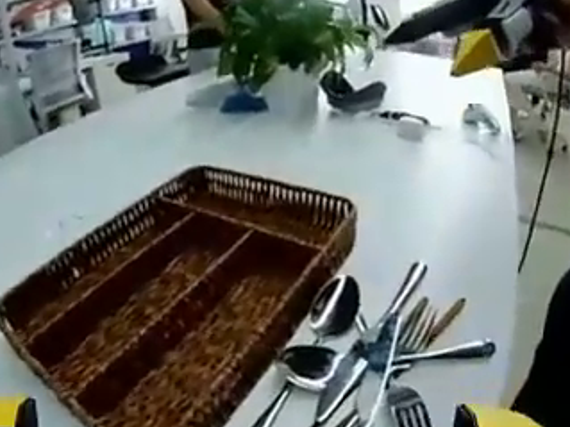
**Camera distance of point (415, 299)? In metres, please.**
0.366 metres

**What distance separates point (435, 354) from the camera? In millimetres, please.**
298 millimetres

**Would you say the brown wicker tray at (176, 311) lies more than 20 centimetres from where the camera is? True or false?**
true

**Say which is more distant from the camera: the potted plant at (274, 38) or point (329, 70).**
point (329, 70)

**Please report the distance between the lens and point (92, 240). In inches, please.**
15.8 inches

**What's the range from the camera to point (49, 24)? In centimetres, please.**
409.6 centimetres

